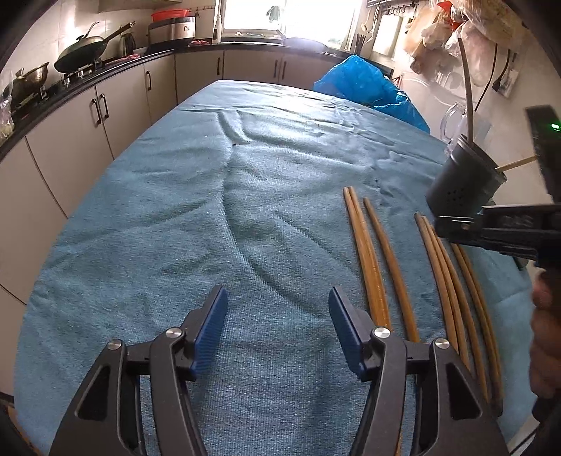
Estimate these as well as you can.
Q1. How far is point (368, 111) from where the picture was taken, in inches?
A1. I'd say 16.4 in.

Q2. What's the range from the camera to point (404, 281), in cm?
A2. It's about 15.1 cm away.

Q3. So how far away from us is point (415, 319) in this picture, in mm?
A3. Point (415, 319) sits about 132 mm away.

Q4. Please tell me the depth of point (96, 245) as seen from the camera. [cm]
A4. Roughly 12.4 cm from the viewpoint.

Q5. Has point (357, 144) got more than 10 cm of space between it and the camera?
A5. Yep

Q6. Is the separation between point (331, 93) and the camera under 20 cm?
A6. Nope

